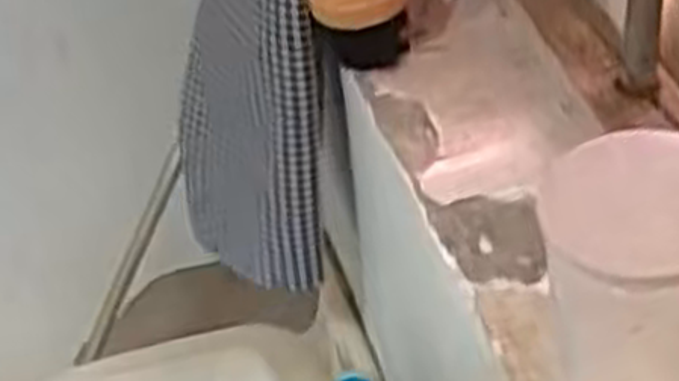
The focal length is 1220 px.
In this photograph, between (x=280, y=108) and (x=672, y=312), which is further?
(x=280, y=108)

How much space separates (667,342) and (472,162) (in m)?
0.262

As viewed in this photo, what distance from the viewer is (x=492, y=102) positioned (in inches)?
31.67

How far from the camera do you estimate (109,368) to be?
44.56 inches

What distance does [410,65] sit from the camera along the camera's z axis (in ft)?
2.811

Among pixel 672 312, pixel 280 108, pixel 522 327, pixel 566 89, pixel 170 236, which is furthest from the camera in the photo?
pixel 170 236

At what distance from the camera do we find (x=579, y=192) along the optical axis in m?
0.534

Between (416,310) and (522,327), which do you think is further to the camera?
(416,310)

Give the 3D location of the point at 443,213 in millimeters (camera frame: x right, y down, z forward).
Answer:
(63, 14, 736)

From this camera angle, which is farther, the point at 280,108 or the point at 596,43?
the point at 280,108

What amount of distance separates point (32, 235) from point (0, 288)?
76 millimetres

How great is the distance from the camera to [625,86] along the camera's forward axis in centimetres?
74.1

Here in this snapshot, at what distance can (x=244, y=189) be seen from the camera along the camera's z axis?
40.62 inches

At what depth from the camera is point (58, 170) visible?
1303 mm

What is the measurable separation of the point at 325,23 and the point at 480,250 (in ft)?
0.773

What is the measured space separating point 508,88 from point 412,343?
0.883 ft

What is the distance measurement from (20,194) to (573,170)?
90.6 cm

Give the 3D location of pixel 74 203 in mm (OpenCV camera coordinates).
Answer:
(-286, 14, 1312)

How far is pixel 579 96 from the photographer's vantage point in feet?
2.487

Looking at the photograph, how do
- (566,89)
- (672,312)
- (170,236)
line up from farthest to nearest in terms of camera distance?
(170,236) → (566,89) → (672,312)

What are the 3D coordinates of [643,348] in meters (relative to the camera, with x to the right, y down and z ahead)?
(0.130, 0.068, 0.524)

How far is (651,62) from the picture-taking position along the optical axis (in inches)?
28.66

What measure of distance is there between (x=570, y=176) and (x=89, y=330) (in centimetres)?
89.4
